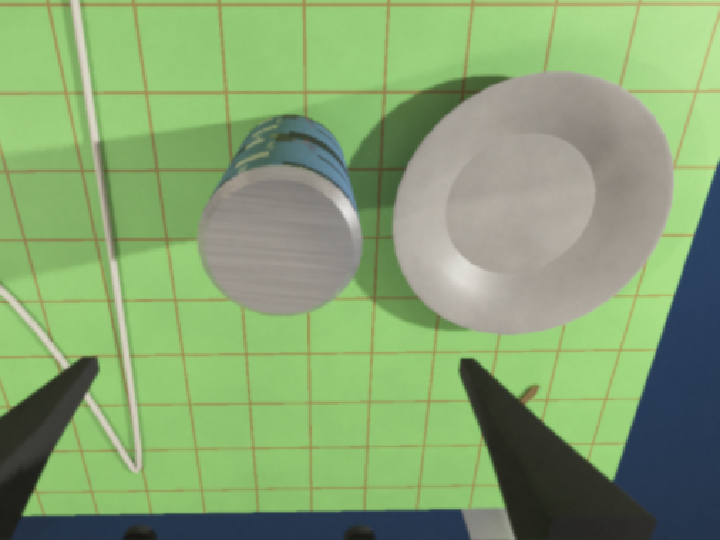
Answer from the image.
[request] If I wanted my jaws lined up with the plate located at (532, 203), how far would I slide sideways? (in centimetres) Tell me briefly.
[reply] For the plate located at (532, 203): 14.7 cm to the right.
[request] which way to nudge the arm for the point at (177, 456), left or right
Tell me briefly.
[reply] Hmm, left.
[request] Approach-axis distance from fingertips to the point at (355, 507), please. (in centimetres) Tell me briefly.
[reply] Something like 19.0 cm.
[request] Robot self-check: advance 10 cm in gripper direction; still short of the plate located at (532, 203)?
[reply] Yes.
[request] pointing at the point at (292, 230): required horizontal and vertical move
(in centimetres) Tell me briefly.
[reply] It needs 0.1 cm to the right and 1.4 cm up.
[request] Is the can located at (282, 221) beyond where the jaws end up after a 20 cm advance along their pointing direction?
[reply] No.
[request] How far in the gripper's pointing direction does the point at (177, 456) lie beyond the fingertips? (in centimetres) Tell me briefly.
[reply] 18.8 cm along the approach axis.
